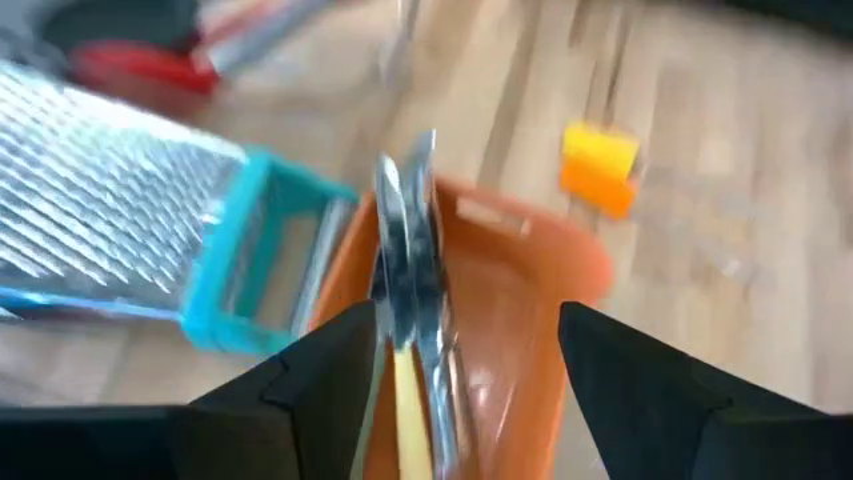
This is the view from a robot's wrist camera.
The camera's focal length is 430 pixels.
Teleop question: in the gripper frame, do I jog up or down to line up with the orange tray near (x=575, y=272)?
Down.
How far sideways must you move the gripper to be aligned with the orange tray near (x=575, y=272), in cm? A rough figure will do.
Right 7cm.
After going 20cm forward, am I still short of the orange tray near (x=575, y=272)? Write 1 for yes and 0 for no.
0
